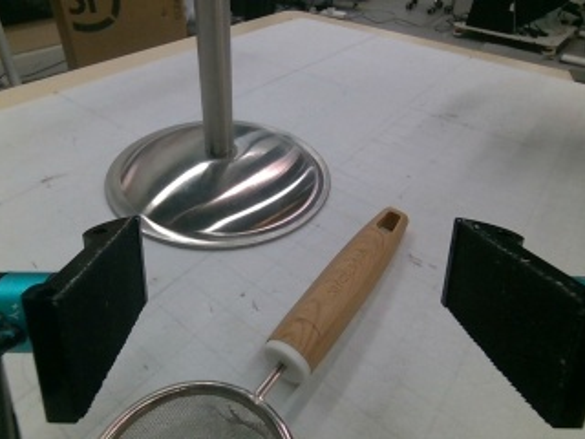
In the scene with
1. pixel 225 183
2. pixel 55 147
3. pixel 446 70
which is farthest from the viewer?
pixel 446 70

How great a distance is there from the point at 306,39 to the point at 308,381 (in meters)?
0.470

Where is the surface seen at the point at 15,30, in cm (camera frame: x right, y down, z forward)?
(-150.6, -103.2, 201.3)

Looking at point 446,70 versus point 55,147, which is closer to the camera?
point 55,147

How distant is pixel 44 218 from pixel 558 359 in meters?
0.242

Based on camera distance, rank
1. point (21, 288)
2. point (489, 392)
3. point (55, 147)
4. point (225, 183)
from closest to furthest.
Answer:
point (21, 288)
point (489, 392)
point (225, 183)
point (55, 147)

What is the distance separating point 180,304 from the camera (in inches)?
7.29

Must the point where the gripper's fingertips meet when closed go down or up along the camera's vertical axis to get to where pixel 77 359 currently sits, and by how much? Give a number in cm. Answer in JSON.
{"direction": "down", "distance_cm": 1.7}

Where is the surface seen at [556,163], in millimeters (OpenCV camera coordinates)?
(200, -43, 320)

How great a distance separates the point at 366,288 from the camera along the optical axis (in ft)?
0.615

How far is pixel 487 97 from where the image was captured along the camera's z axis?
0.412 metres

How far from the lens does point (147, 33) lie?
1.674m

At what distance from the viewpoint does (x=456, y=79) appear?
17.49 inches

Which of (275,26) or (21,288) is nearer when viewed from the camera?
(21,288)

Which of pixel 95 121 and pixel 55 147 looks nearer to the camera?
pixel 55 147

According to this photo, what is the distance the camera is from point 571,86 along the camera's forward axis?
45.1 centimetres

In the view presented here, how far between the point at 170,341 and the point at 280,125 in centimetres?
21.3

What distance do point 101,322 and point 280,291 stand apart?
4.99 inches

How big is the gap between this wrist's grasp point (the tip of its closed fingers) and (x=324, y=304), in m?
0.064

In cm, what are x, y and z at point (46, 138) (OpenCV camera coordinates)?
(-18.8, -6.2, 28.6)

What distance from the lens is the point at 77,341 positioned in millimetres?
67

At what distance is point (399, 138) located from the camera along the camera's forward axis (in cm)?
33.1

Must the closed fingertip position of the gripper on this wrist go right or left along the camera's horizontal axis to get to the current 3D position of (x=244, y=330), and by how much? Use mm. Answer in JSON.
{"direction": "left", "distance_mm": 21}

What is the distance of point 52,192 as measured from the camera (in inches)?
9.39

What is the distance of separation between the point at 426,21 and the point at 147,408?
3476 millimetres

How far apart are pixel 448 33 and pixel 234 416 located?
3224 mm

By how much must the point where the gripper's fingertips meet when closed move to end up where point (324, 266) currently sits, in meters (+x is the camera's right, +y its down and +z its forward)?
(0.017, 0.017, 0.100)
